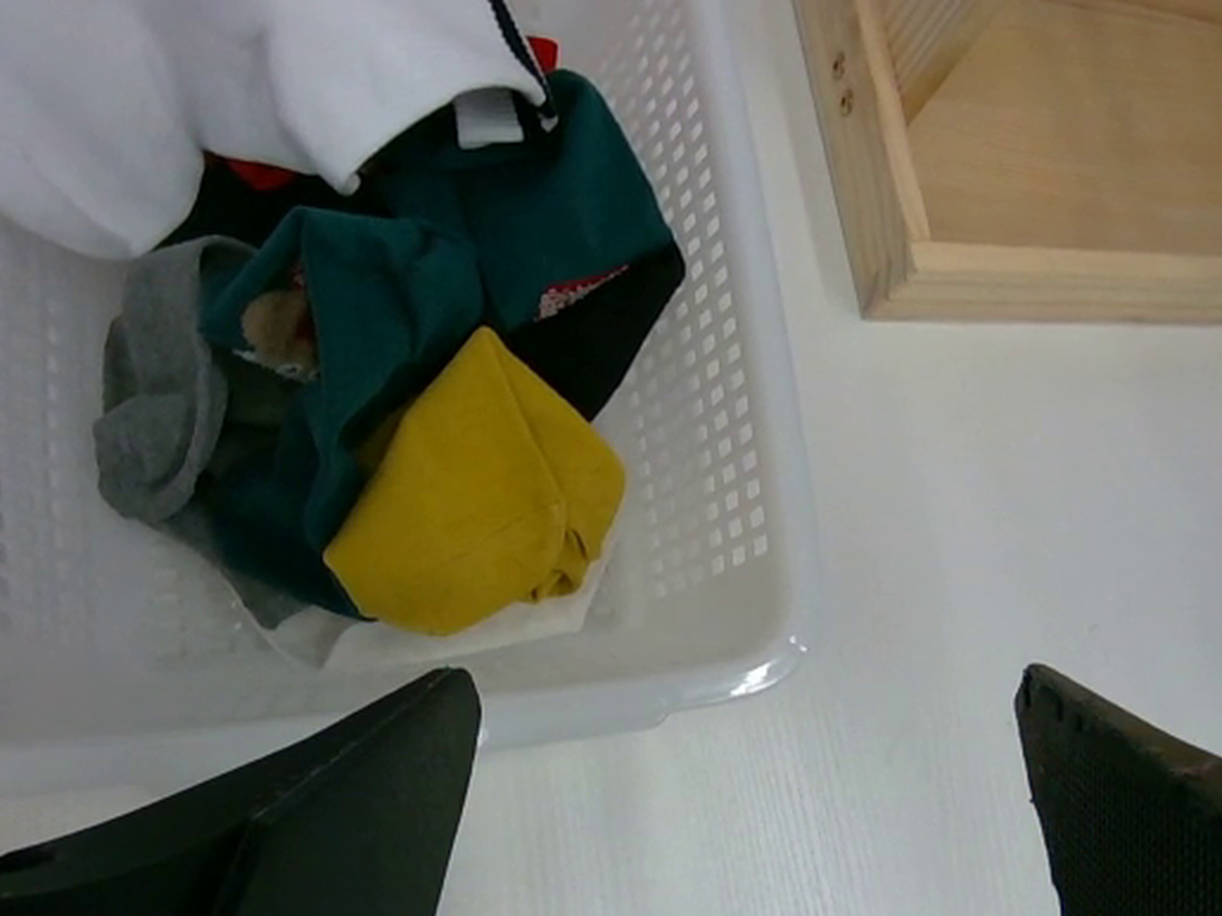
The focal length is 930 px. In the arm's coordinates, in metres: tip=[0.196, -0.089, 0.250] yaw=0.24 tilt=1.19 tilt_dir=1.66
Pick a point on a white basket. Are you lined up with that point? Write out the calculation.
White basket: at (98, 630)
Where the gripper would land if lowered straight down: (530, 783)
Gap right in the picture ~ -0.152 m
Gap up in the picture ~ 0.044 m
Picture right, in the arm's axes = (cos(yaw), sin(yaw)) = (cos(0.24), sin(0.24)) = (0.971, 0.238)
Picture up, in the arm's axes = (-sin(yaw), cos(yaw)) = (-0.238, 0.971)
Move = gap right * picture right + gap up * picture up = -0.152 * (0.971, 0.238) + 0.044 * (-0.238, 0.971) = (-0.158, 0.007) m
New position = tip + move = (0.196, -0.089) + (-0.158, 0.007) = (0.038, -0.082) m
Length of the move = sqrt((-0.158)**2 + 0.007**2) = 0.158 m
Lined up (within 0.02 m)? 0.158 >= 0.02, so no
